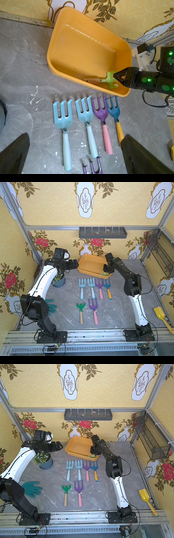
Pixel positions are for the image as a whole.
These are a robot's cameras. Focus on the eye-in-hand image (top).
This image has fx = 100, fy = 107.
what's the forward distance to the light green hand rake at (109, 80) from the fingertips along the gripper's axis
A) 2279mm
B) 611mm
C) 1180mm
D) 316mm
D)
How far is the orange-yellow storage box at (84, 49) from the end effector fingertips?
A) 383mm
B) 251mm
A)
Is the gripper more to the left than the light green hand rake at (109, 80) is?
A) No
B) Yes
B)
